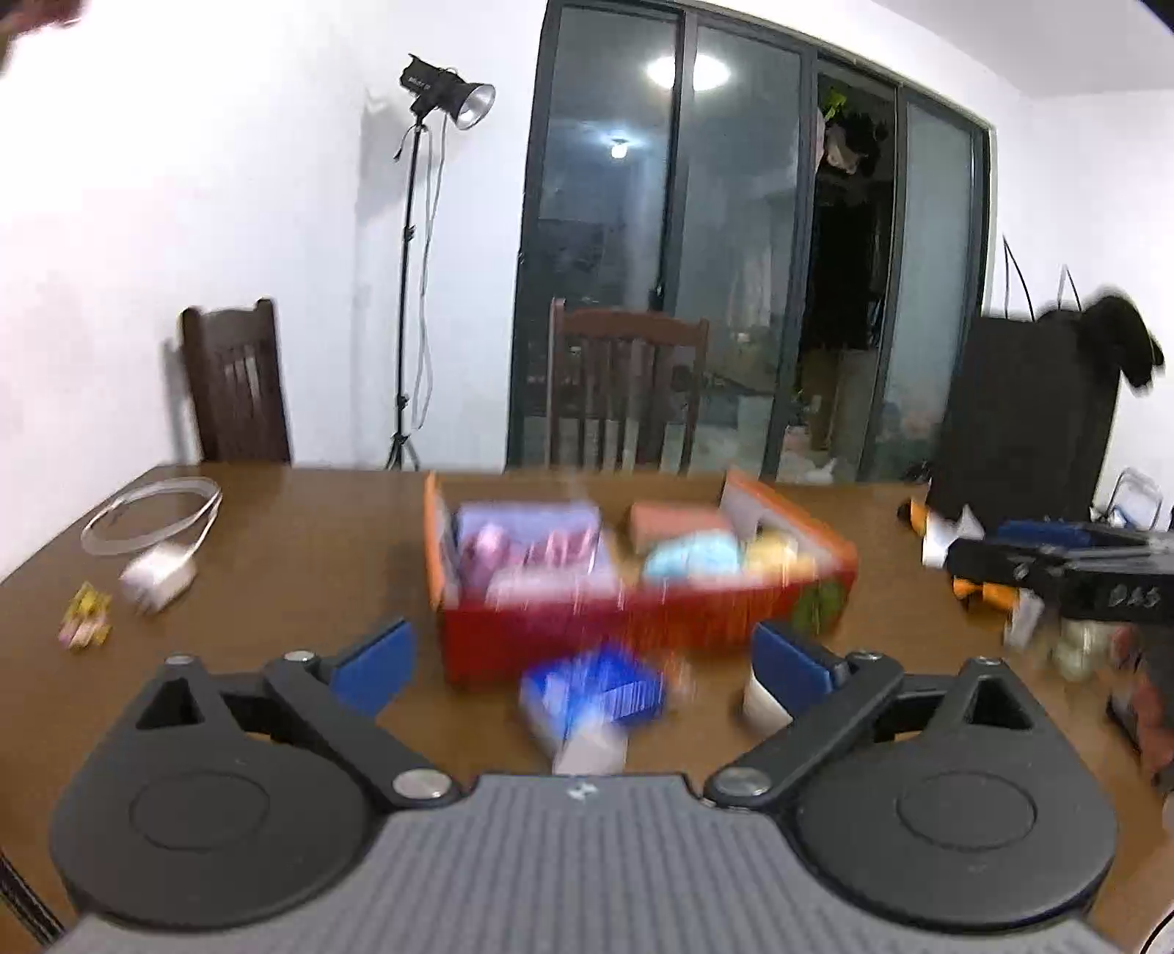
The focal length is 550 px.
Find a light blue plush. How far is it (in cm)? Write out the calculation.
Location: (711, 551)
Endpoints: (647, 557), (741, 551)
Apparent span = sqrt((741 - 647)^2 + (557 - 551)^2) = 94 px
Physical span ≈ 8.1 cm
Distance from the camera = focal length * physical span / apparent span = 550 * 8.1 / 94 = 47.4 cm
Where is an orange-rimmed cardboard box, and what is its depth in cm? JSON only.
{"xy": [486, 643], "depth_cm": 33.2}
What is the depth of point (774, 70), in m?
1.74
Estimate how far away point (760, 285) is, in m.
2.12
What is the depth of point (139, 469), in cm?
61.7
